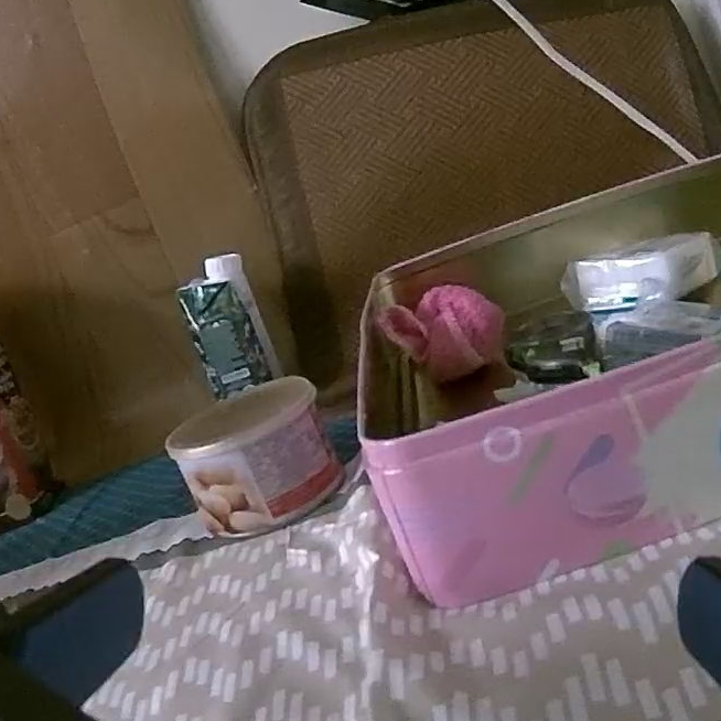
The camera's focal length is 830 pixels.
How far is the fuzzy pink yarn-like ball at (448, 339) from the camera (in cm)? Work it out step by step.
Actual span ~ 6.1 cm
Edge pixels: (426, 291), (467, 379)
Span in the image = sqrt((467 - 426)**2 + (379 - 291)**2) = 97 px
Depth = focal length * actual span / span in the image = 830 * 6.1 / 97 = 52.2 cm
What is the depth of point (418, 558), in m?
0.290
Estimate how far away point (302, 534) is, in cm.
38.7
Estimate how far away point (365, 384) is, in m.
0.350
